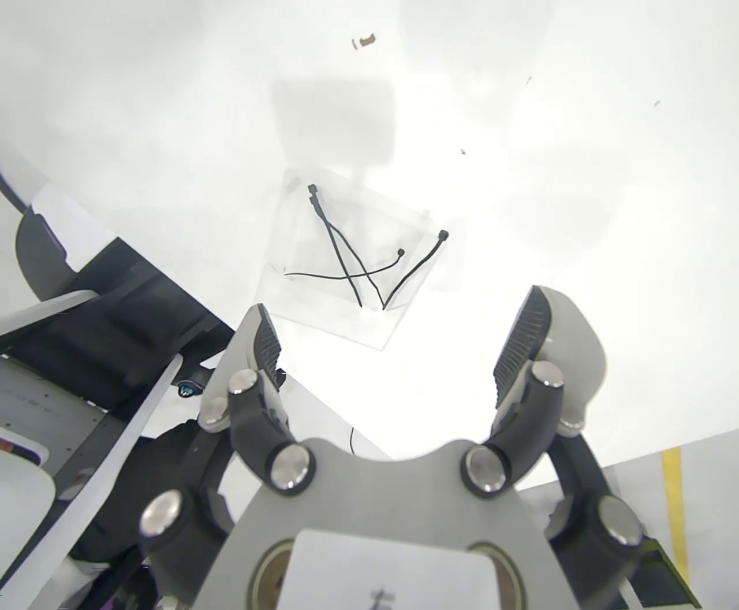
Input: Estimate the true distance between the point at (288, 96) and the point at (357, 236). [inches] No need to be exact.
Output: Estimated: 4 in.
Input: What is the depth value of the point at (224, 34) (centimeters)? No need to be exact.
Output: Approximately 13 cm.
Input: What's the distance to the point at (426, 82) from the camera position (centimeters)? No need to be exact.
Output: The depth is 14 cm.
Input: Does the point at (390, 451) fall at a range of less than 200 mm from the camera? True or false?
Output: False.
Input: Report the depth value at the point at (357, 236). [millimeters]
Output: That's 187 mm.
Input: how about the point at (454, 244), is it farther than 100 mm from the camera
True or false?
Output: True.
